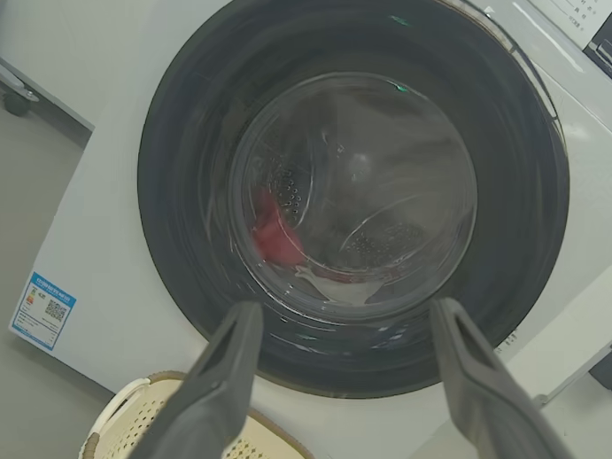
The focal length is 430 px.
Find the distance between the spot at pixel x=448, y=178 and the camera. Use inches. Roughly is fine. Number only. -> 19
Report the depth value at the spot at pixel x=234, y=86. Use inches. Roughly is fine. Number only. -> 18
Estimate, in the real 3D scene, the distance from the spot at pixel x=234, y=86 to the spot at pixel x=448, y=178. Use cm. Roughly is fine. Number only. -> 25
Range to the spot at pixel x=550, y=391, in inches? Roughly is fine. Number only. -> 45
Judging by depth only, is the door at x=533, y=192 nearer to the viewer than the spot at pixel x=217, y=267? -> Yes.
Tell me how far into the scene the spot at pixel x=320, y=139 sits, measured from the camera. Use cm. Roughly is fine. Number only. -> 51
